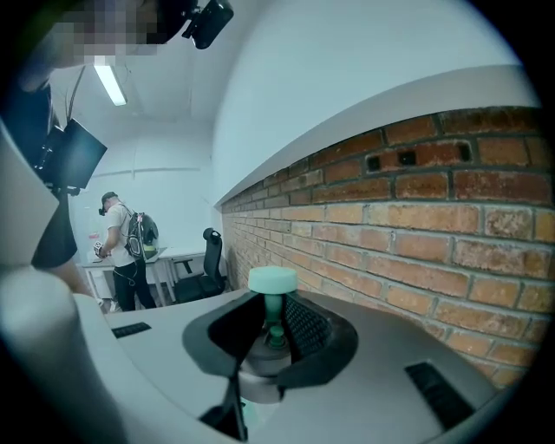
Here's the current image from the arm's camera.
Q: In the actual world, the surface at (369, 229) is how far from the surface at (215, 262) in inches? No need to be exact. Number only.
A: 56
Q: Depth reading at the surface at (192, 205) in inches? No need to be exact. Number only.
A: 79
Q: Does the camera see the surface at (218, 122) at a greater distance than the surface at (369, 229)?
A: Yes
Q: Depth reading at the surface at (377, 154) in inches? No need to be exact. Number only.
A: 9
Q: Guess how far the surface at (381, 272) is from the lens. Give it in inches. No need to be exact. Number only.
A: 9
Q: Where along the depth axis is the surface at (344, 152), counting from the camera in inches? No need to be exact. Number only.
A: 12
